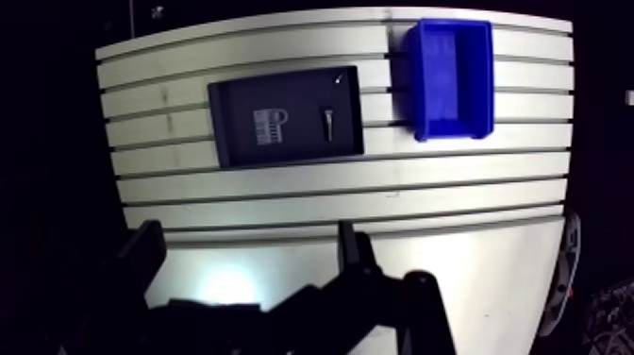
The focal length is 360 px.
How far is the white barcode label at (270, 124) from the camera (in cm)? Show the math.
Real size ≈ 5.0 cm
Opposite edges: (270, 108), (272, 142)
Size in pixels = √((272 - 270)² + (142 - 108)²) = 34 px
Distance from the camera = focal length × real size / size in pixels = 360 × 5.0 / 34 = 52.9 cm
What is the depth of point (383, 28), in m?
0.47
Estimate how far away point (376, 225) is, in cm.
57.1
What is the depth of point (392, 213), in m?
0.56
